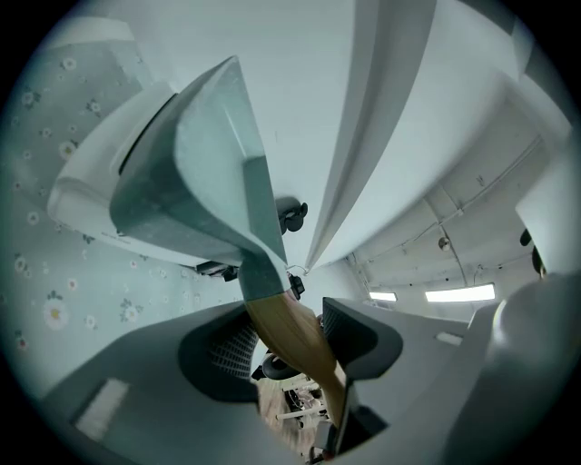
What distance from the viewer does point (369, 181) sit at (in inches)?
26.46

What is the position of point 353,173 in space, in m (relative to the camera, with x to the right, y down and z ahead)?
(0.395, -0.363, 0.757)

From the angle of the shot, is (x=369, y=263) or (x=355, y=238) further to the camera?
(x=369, y=263)

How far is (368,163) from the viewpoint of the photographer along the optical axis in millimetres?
607

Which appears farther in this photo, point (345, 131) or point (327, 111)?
point (345, 131)

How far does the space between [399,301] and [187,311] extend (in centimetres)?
431.1

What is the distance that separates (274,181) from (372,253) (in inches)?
138.82

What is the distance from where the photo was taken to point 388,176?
688 millimetres

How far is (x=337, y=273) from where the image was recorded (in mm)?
4431

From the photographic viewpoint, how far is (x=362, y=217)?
123.0 centimetres

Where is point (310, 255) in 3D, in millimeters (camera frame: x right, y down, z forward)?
(467, 504, 2880)

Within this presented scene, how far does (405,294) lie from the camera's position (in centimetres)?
254.3

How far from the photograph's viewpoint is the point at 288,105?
0.364 metres

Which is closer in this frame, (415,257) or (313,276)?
(415,257)

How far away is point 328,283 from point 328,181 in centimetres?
414.8

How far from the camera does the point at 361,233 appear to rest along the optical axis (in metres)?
1.972

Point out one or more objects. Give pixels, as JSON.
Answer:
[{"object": "stove", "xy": [86, 195]}, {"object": "pan", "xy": [195, 173]}, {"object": "handle", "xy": [273, 313]}]

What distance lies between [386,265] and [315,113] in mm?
3714
